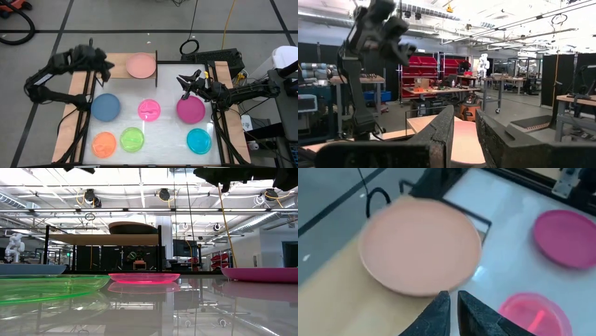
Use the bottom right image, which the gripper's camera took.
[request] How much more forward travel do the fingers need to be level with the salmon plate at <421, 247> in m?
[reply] 0.270
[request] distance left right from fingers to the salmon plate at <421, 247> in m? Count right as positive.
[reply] -0.037
